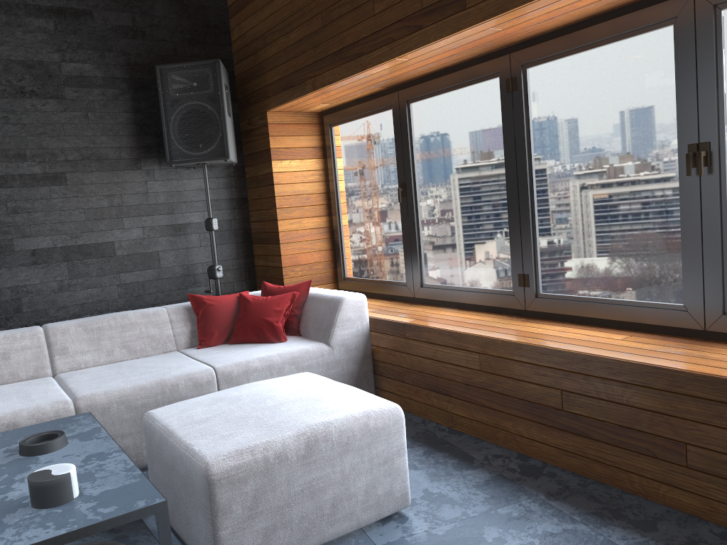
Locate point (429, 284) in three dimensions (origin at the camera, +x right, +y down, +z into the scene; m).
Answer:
(0.43, 0.08, 4.05)

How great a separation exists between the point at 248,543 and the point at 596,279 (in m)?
1.96

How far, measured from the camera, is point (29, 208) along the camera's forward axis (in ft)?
13.9

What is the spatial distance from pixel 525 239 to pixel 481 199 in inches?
15.5

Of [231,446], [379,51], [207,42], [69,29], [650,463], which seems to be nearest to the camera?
[231,446]

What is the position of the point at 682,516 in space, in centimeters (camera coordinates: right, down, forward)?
(114, 88, 225)

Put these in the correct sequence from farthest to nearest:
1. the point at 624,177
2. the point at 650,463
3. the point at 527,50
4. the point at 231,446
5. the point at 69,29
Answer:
the point at 69,29, the point at 527,50, the point at 624,177, the point at 650,463, the point at 231,446

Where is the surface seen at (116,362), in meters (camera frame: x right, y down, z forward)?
(-1.40, 0.52, 3.58)

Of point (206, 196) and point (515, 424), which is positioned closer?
point (515, 424)

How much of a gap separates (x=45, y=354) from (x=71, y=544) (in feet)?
5.81

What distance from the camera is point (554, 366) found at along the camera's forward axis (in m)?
2.69

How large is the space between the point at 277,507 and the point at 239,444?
9.6 inches

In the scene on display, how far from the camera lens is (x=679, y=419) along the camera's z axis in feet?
7.36

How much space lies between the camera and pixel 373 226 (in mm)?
4508

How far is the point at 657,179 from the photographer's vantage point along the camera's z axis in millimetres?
2694

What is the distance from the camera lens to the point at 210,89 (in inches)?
171

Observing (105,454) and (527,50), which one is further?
(527,50)

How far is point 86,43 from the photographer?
4.40m

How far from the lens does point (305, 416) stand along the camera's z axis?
2.30m

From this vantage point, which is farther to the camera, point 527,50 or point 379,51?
point 379,51

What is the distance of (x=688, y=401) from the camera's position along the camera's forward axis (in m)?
2.21

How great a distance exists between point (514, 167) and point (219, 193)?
2.54 metres

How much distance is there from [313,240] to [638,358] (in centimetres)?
293
